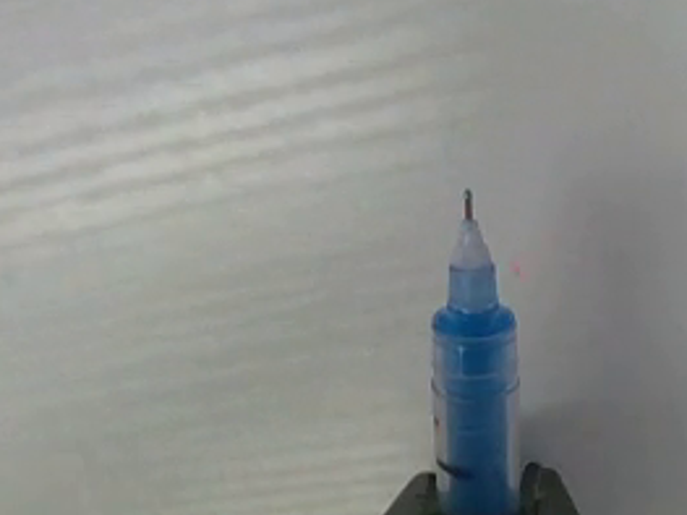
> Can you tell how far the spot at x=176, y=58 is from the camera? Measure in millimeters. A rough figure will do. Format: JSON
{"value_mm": 147}
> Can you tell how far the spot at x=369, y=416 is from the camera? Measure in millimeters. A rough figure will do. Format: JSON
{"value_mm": 151}
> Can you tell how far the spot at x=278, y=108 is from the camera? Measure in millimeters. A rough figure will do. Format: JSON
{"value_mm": 145}
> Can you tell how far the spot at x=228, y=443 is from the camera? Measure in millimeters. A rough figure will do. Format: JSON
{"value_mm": 157}
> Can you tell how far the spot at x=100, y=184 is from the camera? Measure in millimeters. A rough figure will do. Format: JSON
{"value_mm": 154}
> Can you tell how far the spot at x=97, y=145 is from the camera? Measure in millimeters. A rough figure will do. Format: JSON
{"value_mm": 153}
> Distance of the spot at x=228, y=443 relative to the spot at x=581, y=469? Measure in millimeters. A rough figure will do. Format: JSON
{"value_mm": 53}
